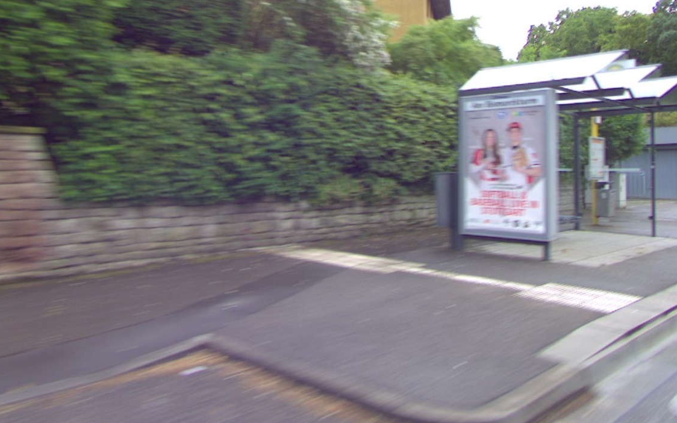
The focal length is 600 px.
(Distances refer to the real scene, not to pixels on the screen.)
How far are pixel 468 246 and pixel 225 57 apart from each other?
185 inches

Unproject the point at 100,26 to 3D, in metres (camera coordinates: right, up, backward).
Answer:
(-3.27, 2.45, -7.72)

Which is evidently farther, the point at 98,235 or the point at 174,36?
the point at 174,36

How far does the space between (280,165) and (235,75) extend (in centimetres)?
160

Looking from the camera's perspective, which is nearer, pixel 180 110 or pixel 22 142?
pixel 22 142

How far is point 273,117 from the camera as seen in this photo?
8679 mm

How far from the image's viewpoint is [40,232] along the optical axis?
254 inches

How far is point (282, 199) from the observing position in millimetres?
9363

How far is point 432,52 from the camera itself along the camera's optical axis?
13.0m

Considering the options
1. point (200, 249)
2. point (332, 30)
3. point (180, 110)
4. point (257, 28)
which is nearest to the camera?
point (180, 110)

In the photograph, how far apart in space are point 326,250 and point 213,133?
2373mm

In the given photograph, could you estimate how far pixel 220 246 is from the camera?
27.6ft

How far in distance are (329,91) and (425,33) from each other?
4.18 meters

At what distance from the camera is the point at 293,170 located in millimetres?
9261

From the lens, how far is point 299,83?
356 inches

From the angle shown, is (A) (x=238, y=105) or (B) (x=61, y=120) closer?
(B) (x=61, y=120)

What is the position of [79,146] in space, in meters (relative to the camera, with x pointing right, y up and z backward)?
(-3.11, 0.74, -6.83)

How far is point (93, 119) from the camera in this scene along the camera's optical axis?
22.0 feet

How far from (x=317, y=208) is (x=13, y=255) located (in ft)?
16.2

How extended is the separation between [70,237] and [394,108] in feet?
20.9

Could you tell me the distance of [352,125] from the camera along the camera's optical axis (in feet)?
33.2

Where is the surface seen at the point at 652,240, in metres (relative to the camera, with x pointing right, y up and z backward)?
(5.18, -0.42, -11.03)

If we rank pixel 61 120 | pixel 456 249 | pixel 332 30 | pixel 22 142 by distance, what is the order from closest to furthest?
pixel 22 142 < pixel 61 120 < pixel 456 249 < pixel 332 30
